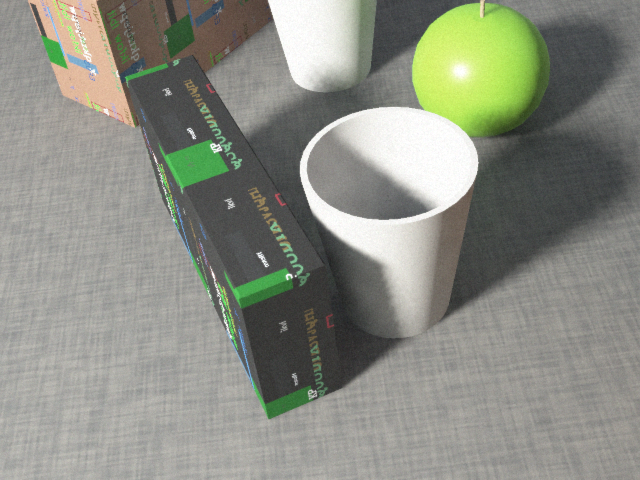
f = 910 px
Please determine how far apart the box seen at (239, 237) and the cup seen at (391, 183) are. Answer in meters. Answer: 0.102 m
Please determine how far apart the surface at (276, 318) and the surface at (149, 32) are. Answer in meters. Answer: 0.260 m
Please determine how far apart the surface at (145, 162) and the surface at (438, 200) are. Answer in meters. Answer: 0.203 m
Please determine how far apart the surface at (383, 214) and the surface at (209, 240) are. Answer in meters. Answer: 0.113 m
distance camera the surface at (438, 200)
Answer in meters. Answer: 0.444 m
